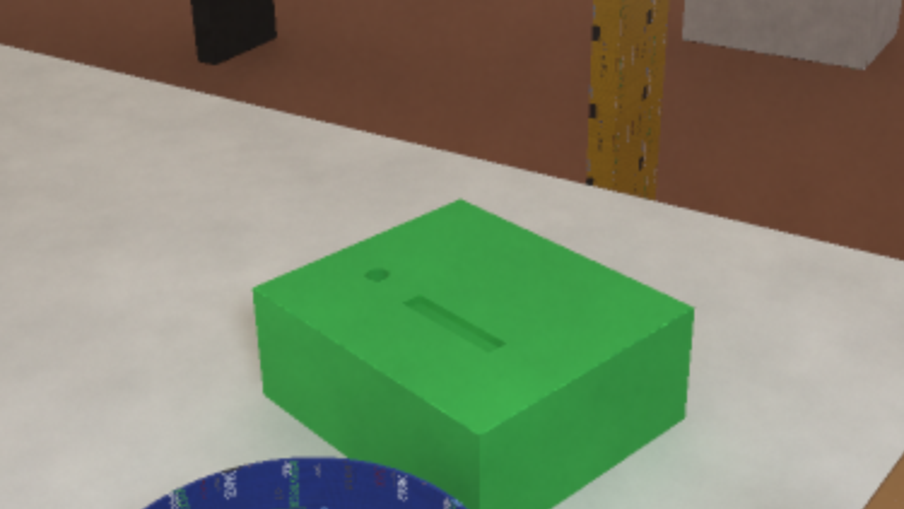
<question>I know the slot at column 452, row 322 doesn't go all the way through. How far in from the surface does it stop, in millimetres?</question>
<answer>Around 4 millimeters</answer>
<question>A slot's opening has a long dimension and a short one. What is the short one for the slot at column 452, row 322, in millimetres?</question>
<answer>Around 10 millimeters</answer>
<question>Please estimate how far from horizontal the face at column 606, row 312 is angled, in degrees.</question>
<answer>Around 0 deg</answer>
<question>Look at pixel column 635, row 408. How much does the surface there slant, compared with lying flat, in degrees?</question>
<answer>Around 90 deg</answer>
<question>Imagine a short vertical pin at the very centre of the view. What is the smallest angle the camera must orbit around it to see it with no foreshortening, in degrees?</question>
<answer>Around 29 deg</answer>
